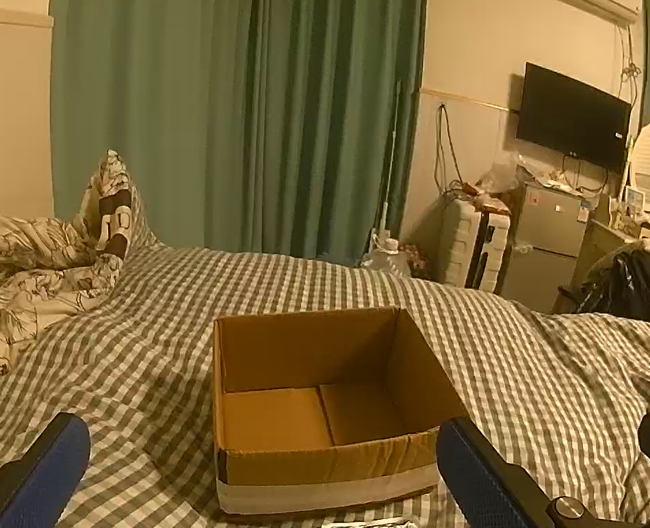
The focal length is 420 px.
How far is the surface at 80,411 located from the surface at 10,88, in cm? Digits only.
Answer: 62.2
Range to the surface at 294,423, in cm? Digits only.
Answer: 44.6
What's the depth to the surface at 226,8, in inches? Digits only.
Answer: 63.3
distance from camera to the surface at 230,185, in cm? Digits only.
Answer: 211.9
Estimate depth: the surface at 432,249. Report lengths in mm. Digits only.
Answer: 2379
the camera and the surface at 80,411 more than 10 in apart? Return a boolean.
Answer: true
